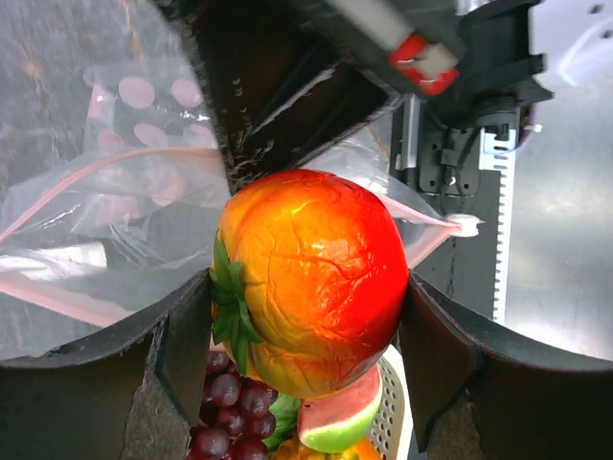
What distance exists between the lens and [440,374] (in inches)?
2.71

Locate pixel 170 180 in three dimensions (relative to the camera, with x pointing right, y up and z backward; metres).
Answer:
(-0.143, 0.052, -0.380)

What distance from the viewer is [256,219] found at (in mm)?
112

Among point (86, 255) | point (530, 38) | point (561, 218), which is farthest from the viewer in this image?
point (561, 218)

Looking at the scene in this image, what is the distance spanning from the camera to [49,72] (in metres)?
0.367

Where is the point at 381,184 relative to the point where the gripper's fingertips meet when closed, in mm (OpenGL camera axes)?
(78, 70, -264)

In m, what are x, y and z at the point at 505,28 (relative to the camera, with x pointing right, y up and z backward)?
(0.144, 0.152, -0.277)

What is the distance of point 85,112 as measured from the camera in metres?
0.372

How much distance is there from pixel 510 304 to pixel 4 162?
557 mm

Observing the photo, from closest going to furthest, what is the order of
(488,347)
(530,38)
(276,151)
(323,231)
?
(488,347)
(323,231)
(276,151)
(530,38)

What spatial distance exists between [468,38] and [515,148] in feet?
0.609

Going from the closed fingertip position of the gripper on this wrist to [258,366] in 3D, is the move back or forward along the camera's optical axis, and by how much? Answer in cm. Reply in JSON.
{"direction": "back", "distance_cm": 3.3}

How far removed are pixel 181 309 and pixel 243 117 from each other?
64 millimetres

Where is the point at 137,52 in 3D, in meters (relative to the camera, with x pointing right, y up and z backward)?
(-0.178, 0.182, -0.378)

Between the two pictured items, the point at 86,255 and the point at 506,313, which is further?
the point at 506,313

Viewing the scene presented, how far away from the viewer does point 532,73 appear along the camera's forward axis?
0.265 metres

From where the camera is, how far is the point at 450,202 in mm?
419

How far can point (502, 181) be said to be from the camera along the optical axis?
0.431 metres

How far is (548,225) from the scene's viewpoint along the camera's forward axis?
0.441m

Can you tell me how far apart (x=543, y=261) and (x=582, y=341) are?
0.111 metres

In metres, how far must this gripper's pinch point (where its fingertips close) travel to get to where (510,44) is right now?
0.251

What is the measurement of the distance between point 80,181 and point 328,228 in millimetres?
354

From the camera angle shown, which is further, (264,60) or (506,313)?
(506,313)

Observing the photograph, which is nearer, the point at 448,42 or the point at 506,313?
the point at 448,42

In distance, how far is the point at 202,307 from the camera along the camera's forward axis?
0.103m

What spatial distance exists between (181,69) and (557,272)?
482 millimetres

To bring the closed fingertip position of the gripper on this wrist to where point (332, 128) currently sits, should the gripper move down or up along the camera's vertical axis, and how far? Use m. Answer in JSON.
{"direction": "up", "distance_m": 0.054}
